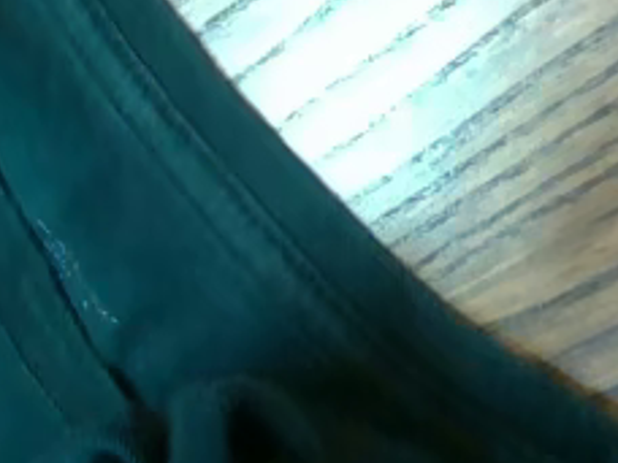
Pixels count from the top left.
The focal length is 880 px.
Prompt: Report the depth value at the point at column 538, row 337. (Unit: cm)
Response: Its depth is about 15.5 centimetres.

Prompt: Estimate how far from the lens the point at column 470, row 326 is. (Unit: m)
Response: Maybe 0.156 metres.

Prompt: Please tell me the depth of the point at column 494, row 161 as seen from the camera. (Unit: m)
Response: 0.153 metres.

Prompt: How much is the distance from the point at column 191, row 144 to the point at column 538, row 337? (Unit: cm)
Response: Roughly 6.8 centimetres.

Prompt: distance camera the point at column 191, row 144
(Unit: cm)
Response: The camera is 15.7 centimetres from the point at column 191, row 144.

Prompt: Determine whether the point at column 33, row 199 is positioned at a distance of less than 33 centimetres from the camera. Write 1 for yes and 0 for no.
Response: 1

